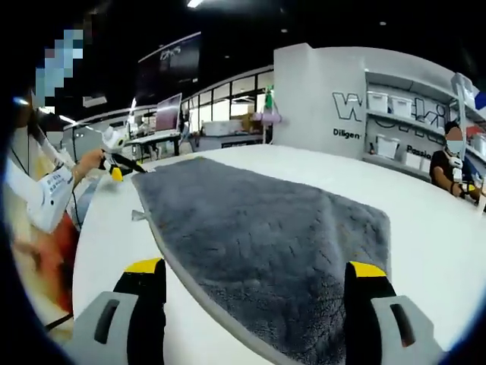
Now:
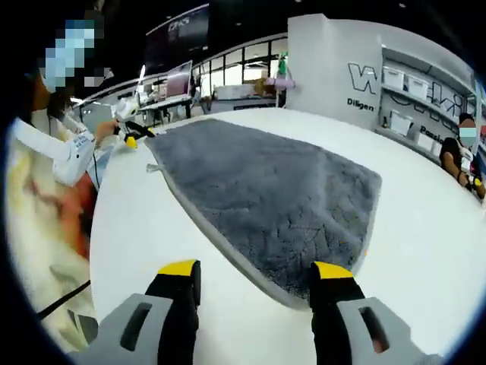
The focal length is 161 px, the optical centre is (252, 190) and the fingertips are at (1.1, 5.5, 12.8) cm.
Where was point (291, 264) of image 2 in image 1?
[320, 342]
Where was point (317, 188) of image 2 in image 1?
[332, 243]
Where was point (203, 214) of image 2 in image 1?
[204, 289]
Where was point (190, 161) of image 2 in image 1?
[180, 210]
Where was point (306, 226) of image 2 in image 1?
[330, 296]
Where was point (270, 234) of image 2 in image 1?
[291, 312]
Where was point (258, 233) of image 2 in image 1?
[277, 314]
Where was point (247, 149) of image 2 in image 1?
[243, 196]
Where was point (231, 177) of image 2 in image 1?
[230, 235]
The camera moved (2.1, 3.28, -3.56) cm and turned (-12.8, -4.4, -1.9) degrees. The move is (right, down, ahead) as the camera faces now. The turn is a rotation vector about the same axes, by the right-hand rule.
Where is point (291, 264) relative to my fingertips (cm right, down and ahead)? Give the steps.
Same point in image 1: (320, 342)
Lens distortion: too large to triangulate
Depth by eye ≈ 12.5 cm
Right of the camera ≈ 3.4 cm
Down from the camera ≈ 6.3 cm
From the fingertips = (right, down, depth) − fingertips = (3.4, 6.3, 12.5) − (1.1, 5.5, 12.8) = (2.3, 0.8, -0.3) cm
Between the fingers? maybe
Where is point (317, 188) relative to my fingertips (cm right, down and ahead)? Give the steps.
Same point in image 1: (332, 243)
Lens distortion: too large to triangulate
Depth by eye ≈ 21.7 cm
Right of the camera ≈ 9.4 cm
Down from the camera ≈ -0.3 cm
From the fingertips = (right, down, depth) − fingertips = (9.4, -0.3, 21.7) − (1.1, 5.5, 12.8) = (8.3, -5.8, 8.9) cm
Between the fingers? no
